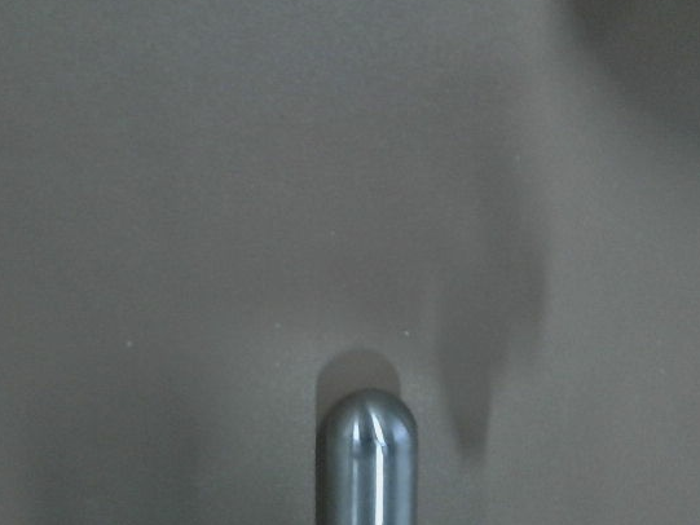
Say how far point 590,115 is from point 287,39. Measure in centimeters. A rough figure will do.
Approximately 8 cm.

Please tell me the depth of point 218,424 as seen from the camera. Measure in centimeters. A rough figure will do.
It's about 16 cm away.

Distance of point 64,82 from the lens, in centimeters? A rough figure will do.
It's roughly 14 cm from the lens.

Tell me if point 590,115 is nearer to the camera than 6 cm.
no

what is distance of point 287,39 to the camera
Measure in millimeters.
Around 143 mm.

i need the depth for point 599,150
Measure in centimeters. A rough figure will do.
Point 599,150 sits about 16 cm away.

